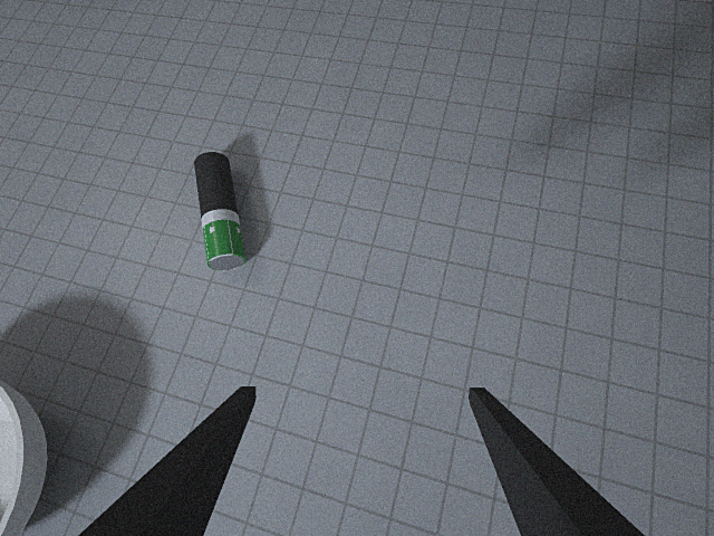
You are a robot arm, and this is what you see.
**Question:** Would you say the battery at (219, 212) lies more than 0.42 metres from where the camera is?
**Answer:** no

**Question:** Which has the larger depth value, the surface at (366, 74) or the surface at (26, 533)? Answer in a sentence.
**Answer:** I'd go with the surface at (366, 74).

**Question:** When you look at this picture and think about how far things are from the camera, which would you say is nearer, the surface at (456, 467) or the surface at (658, 176)? Answer in a sentence.
**Answer:** The surface at (456, 467) is closest.

**Question:** How far are the battery at (219, 212) and the surface at (507, 2) from each other? Give it in metres. Tell me briefly.
**Answer:** About 0.247 metres, straight-line.

**Question:** Tell me how far it is between the surface at (663, 337) and the surface at (366, 74). Give it in metres. Tell me briefly.
**Answer:** Around 0.234 metres.

**Question:** So how far is the surface at (272, 216) from the surface at (456, 467)? Give it in metres. Answer in a sentence.
**Answer:** They're about 0.170 metres apart.

**Question:** Let me check the distance from the surface at (26, 533) to the surface at (658, 176). Give it in metres. Tell me briefly.
**Answer:** approx 0.384 metres

